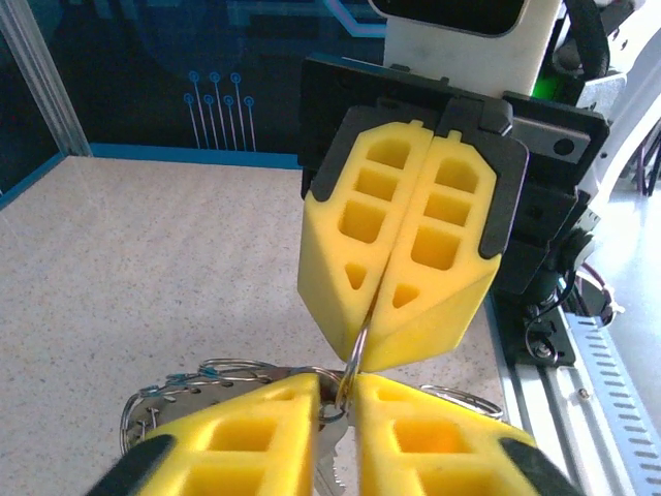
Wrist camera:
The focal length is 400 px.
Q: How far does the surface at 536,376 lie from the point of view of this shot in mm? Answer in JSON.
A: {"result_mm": 399}
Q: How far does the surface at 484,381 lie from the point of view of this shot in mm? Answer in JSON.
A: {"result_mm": 396}
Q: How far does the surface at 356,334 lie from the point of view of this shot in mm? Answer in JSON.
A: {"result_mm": 89}
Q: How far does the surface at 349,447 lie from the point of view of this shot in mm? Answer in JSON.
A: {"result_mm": 349}
